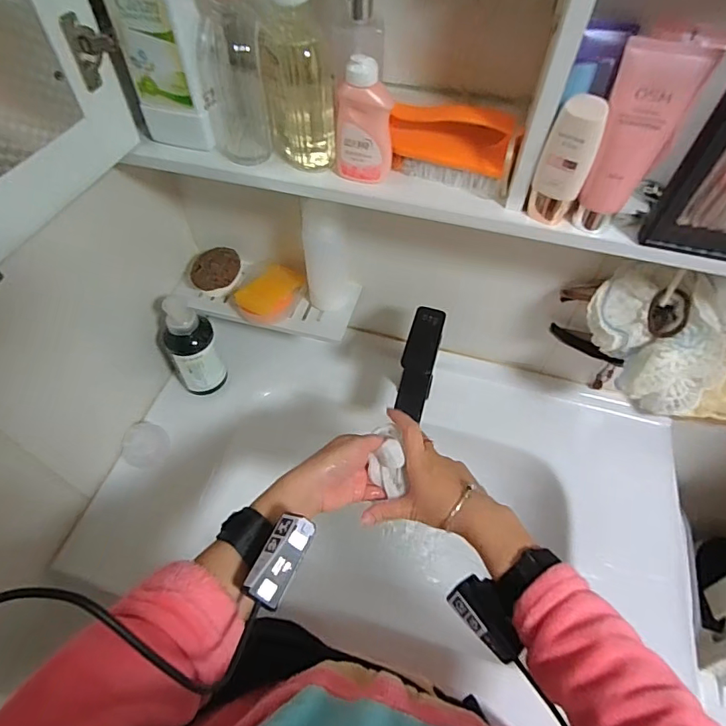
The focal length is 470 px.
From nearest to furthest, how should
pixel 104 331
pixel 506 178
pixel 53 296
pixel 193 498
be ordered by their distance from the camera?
pixel 506 178, pixel 53 296, pixel 104 331, pixel 193 498

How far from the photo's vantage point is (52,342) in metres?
0.53

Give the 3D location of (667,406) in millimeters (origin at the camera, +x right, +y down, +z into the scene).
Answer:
(354, 49, 556)

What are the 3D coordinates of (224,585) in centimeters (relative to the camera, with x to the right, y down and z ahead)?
(-11.2, 17.7, 38.6)

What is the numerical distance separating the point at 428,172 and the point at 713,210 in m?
0.25

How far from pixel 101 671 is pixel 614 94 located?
1.736 ft

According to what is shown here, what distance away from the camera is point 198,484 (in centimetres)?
70.1

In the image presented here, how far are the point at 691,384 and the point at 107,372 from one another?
28.85 inches

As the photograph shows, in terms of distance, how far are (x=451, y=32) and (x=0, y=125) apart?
2.662 feet

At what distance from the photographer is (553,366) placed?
2.484 feet

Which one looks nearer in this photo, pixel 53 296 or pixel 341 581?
pixel 53 296

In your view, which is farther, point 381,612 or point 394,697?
point 381,612

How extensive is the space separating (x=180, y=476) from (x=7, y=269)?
37.2 centimetres

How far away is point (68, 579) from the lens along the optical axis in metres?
0.61

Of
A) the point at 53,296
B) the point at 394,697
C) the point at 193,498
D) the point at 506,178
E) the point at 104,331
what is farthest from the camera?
the point at 193,498

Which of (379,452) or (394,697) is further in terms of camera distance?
(379,452)

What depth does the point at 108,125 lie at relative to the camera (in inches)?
17.74

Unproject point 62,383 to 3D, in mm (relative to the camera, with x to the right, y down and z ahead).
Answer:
(-365, 24, 565)

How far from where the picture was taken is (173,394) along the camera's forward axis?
0.75 meters

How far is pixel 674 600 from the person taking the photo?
63.7cm

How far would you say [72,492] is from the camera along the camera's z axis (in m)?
0.61

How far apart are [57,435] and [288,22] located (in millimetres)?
534

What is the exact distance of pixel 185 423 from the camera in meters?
0.75
